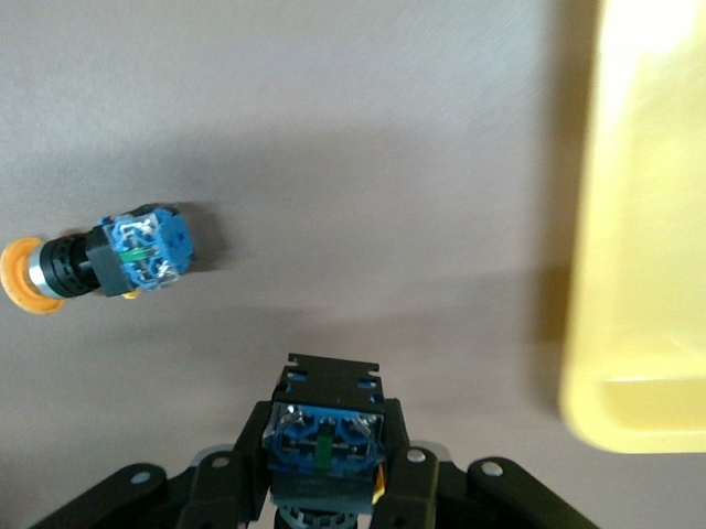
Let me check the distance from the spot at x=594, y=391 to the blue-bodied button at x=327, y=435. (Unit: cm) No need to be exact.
Around 15 cm, point to point.
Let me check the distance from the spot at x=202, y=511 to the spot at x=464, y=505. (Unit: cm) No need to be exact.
Around 6 cm, point to point.
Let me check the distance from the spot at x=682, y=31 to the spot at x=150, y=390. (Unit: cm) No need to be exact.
Around 31 cm, point to point.
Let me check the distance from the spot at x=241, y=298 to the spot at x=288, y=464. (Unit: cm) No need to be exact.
Around 12 cm, point to point.
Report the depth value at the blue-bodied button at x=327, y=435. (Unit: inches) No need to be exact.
Roughly 5 in from the viewpoint.
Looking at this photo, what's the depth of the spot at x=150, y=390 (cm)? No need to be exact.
It's roughly 25 cm from the lens.
